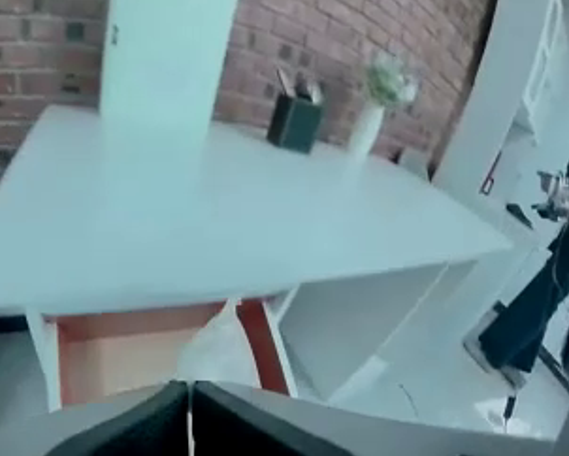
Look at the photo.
Operator: If I'm looking through this camera, how far away is the upright white board at pixel (168, 44) in centimetres? No need to be exact. Leave out the unit.
Robot: 48
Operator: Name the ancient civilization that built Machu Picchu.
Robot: The Inca built Machu Picchu.
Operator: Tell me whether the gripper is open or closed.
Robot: The gripper looks closed, or very nearly so.
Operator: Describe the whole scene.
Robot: A white desk stands against a brick wall, with a dark pen holder, a white vase of flowers and a tall pale panel on top. A drawer at the front is open, and a pale, crumpled item is in or over it, just ahead of the dark gripper fingers. On the right, part of some dark equipment or clothing can be seen above a shiny light floor.
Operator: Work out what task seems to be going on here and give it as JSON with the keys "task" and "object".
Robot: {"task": "putting something into or taking it out of an open drawer", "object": "a pale, crumpled, bag-like item"}
Operator: Which of point (251, 185) or point (385, 183) is the shorter distance from the camera?
Robot: point (251, 185)
